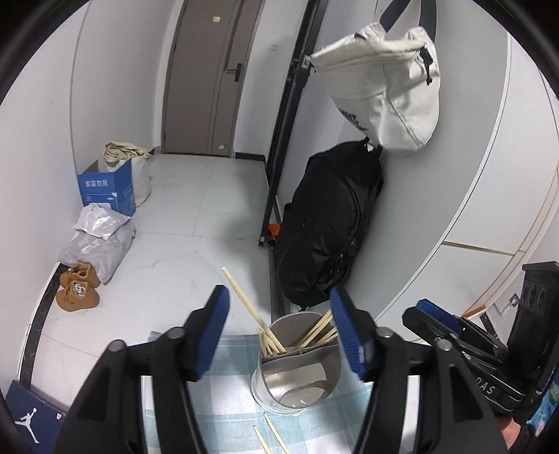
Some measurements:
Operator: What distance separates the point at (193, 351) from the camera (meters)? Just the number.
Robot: 0.066
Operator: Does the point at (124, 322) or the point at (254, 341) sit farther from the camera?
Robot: point at (124, 322)
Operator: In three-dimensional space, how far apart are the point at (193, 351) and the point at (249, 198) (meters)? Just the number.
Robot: 1.615
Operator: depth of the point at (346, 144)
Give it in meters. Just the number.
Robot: 0.479
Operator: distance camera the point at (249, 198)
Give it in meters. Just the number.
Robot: 1.632
